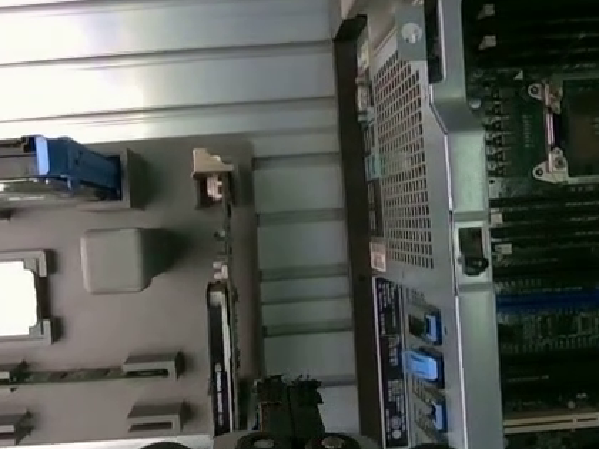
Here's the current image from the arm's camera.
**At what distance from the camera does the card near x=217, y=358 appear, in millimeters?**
I'd estimate 317 millimeters.

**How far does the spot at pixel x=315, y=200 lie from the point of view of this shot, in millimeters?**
It's roughly 401 millimeters from the lens.

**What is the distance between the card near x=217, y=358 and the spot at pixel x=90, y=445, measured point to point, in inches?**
About 5.9 inches, straight-line.

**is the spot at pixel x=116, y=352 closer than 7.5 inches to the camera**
nope

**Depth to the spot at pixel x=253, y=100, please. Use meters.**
Estimated at 0.397 meters.

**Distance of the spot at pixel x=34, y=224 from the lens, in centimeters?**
37.7 centimeters from the camera.

